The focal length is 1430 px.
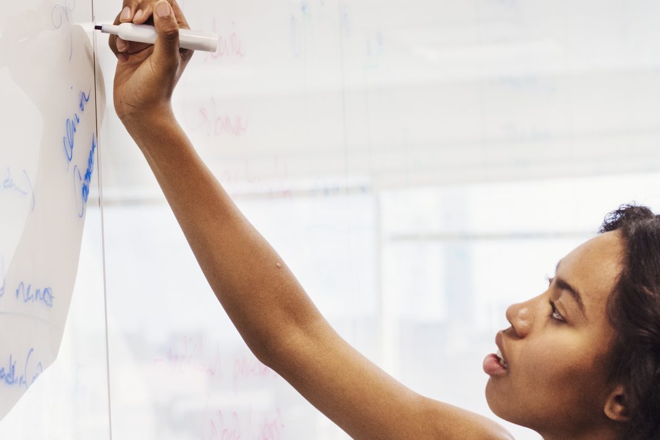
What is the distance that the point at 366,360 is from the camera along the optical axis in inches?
60.9

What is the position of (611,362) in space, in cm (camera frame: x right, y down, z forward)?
(26, 13, 134)

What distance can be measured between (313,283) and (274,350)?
0.91 ft

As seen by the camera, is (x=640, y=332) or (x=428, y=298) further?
(x=428, y=298)

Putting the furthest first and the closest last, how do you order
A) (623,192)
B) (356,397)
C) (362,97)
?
1. (623,192)
2. (362,97)
3. (356,397)

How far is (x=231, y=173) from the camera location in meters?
1.56

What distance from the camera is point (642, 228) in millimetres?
1378

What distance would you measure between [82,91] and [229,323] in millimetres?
360

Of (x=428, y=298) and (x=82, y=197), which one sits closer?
(x=82, y=197)

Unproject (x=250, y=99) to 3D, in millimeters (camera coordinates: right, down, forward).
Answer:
(-90, -136, 1617)

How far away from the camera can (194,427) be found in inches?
58.0

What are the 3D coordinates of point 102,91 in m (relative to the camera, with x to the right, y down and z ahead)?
(-0.21, -0.12, 1.35)

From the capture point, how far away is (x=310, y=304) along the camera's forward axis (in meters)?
1.52

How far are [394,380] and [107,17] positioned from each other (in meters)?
0.51

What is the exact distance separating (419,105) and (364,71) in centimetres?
22

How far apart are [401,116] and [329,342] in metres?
0.63

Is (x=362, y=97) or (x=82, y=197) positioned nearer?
(x=82, y=197)

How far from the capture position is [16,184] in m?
1.20

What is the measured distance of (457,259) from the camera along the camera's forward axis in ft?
7.58

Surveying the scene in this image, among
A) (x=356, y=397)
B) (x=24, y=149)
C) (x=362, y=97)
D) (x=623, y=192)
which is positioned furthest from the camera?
(x=623, y=192)

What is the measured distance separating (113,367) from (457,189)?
3.55ft

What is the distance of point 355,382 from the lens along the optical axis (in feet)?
5.01

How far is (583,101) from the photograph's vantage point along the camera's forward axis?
3.19m
